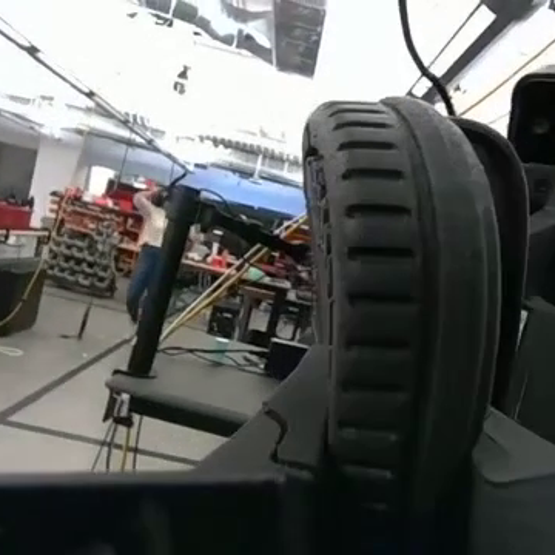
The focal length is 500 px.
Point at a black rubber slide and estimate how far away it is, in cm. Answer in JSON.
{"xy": [398, 195], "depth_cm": 7.0}
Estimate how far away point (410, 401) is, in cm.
6.6
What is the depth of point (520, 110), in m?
0.244
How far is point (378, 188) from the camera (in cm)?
7.1
